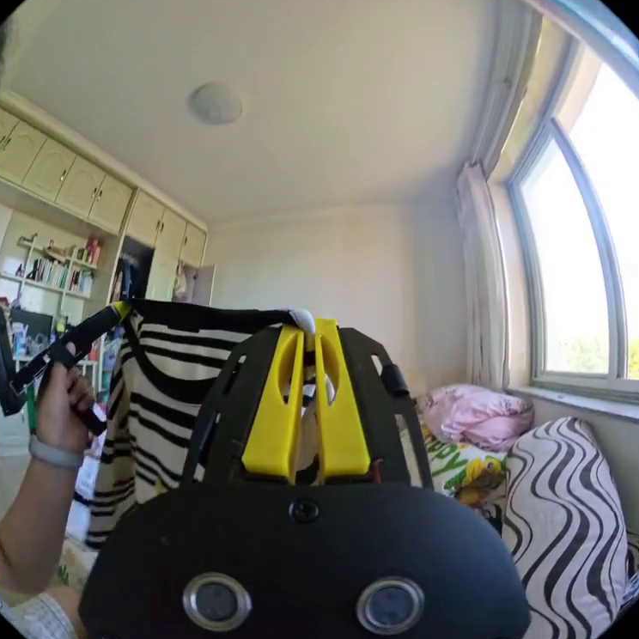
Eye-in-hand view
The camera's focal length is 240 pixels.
### What's the depth to the spot at pixel (325, 253)? Reply in plain English.
The depth is 9.2 feet.

### What's the depth to the spot at pixel (495, 293)? Reply in plain English.
The depth is 5.2 feet.

### What's the depth to the spot at pixel (356, 240)? Reply in plain English.
The depth is 8.9 feet.

### What's the depth to the spot at pixel (401, 210)? Reply in plain English.
The depth is 8.6 feet.

### What's the depth to the spot at pixel (299, 152)? Reply in plain English.
The depth is 6.5 feet.

